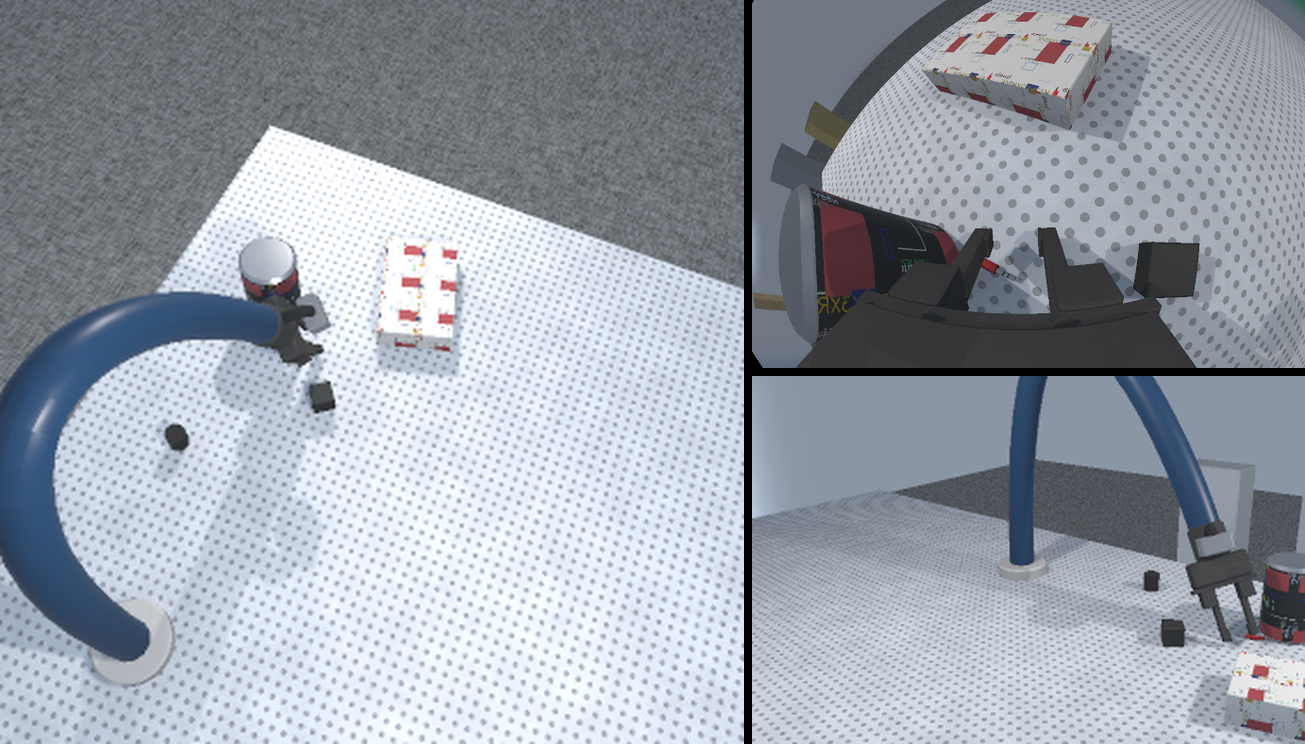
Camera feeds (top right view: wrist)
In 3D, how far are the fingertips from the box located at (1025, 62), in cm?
~11.8 centimeters
